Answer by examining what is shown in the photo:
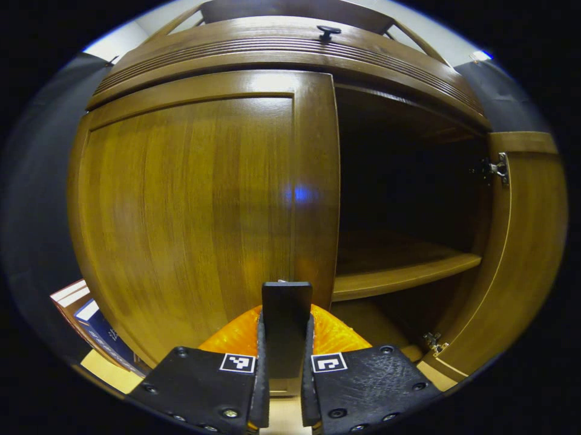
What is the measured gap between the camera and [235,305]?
138 millimetres

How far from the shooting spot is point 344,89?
0.416 ft

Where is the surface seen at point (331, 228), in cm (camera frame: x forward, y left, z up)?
(13.1, -2.9, -0.8)

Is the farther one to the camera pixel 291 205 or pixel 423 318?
pixel 423 318

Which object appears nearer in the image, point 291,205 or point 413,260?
point 291,205

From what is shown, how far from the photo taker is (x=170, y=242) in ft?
0.400

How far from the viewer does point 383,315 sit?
418mm

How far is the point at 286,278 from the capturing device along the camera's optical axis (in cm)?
13.9

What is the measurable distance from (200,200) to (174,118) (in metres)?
0.074

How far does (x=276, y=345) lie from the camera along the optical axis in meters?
0.099

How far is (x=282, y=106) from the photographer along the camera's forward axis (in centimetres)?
11.2

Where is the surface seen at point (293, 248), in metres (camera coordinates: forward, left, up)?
(0.134, -0.002, -0.025)

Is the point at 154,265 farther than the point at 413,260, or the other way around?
the point at 413,260

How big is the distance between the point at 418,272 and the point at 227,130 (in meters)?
0.235

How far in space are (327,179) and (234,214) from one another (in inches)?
2.64

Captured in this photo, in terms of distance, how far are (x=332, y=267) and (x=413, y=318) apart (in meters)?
0.391

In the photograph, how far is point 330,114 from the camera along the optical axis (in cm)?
11.5

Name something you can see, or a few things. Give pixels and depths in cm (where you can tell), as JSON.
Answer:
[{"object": "wooden shoe cabinet", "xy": [290, 51]}, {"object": "shelf", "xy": [405, 272], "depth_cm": 17.9}]
